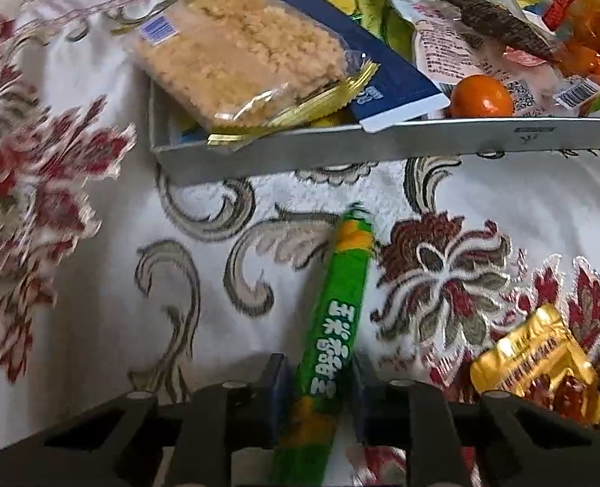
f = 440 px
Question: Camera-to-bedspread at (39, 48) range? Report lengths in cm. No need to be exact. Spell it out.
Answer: Twenty-three centimetres

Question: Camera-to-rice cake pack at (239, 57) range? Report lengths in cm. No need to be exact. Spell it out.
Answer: Eighteen centimetres

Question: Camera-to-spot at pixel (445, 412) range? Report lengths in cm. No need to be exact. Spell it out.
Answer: Eight centimetres

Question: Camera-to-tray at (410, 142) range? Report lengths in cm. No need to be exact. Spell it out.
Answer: Twenty centimetres

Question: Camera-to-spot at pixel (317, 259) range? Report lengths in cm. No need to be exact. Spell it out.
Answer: Nineteen centimetres

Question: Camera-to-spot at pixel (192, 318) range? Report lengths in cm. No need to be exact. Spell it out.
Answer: Eighteen centimetres

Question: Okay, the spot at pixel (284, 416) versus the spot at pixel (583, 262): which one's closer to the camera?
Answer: The spot at pixel (284, 416)

